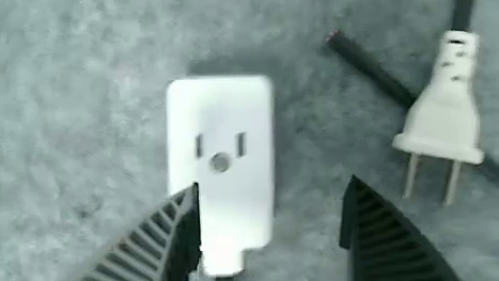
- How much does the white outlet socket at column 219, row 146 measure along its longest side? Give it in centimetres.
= 5.7
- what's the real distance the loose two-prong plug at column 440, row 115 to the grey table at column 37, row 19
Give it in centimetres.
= 11.6
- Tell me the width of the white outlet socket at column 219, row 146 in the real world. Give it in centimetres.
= 2.9
